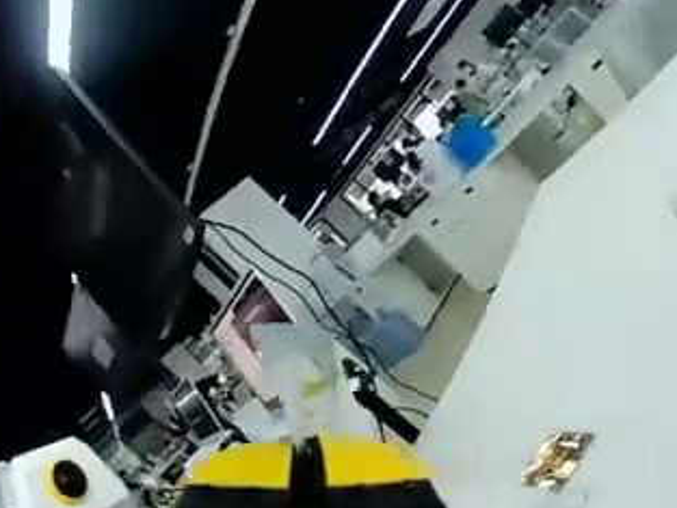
Is pixel (487, 232) farther from the camera than pixel (124, 20), or is it the other way around?
pixel (487, 232)
Work out which of pixel (403, 305) and pixel (76, 232) is closer to the camera.
pixel (76, 232)
Pixel (299, 251) and pixel (595, 493): distance? Answer in m. A rough figure will do. Digits only.
4.6
Now find how far pixel (403, 305) is from pixel (124, 20). Answer in m. A rough figure will do. Digits only.
3.0
